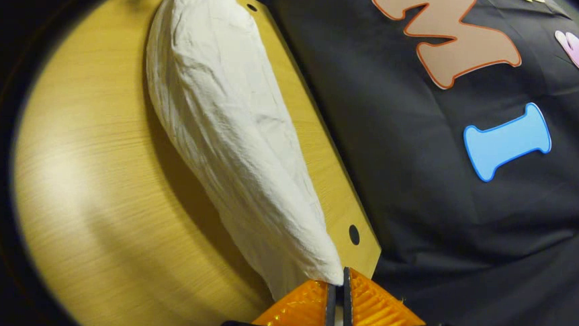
Q: In this picture, how far from the camera is the spot at pixel (364, 140)?
a: 1916 millimeters b: 556 millimeters c: 299 millimeters d: 1032 millimeters
A: b
Q: The spot at pixel (321, 103) — depth?
a: 624 millimeters b: 1114 millimeters
A: a
Q: Could you check if the spot at pixel (450, 262) is closer to the camera than 400 millimeters?
a: No b: Yes
A: a
Q: How far from the spot at pixel (495, 191) is the spot at pixel (450, 262)?
a: 321 millimeters b: 548 millimeters
A: a
